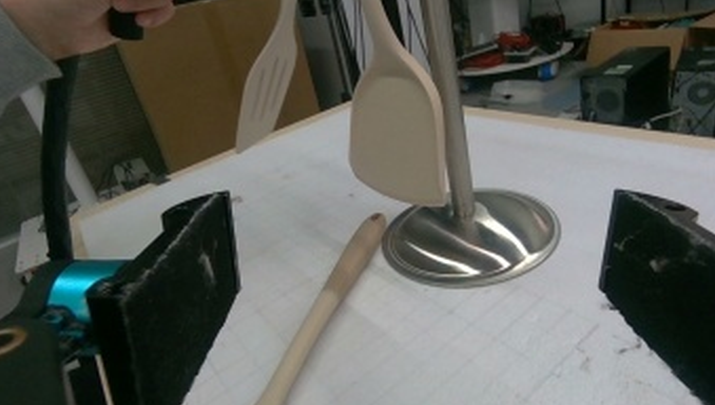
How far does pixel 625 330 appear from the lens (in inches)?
10.38

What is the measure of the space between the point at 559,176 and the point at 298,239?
261 mm

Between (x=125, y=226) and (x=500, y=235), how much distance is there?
460 mm

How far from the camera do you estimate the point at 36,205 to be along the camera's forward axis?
8.077 ft

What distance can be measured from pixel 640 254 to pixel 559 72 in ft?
10.425

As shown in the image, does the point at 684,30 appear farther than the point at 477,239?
Yes

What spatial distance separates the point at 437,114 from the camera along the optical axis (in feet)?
0.934

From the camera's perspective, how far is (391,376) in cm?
27.5

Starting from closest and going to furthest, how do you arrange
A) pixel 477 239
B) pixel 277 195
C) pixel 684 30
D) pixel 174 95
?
pixel 477 239, pixel 277 195, pixel 174 95, pixel 684 30

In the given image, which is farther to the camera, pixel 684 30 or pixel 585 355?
pixel 684 30

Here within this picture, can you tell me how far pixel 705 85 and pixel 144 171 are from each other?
239.6 cm

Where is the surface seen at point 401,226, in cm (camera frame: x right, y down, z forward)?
(4.0, 2.2, 41.4)

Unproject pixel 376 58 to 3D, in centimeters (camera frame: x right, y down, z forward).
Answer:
(1.3, -9.6, 30.4)

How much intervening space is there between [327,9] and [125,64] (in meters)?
0.971

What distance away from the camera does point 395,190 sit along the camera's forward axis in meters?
0.324

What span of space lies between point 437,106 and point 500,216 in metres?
0.142

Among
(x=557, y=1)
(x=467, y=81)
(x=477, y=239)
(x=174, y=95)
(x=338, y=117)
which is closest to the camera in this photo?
(x=477, y=239)

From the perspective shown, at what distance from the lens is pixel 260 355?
12.50 inches

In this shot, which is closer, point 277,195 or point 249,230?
point 249,230

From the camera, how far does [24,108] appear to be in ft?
7.635

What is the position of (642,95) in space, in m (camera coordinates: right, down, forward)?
(1.015, -0.380, 1.589)

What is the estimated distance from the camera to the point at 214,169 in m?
0.693

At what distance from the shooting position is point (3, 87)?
334 mm
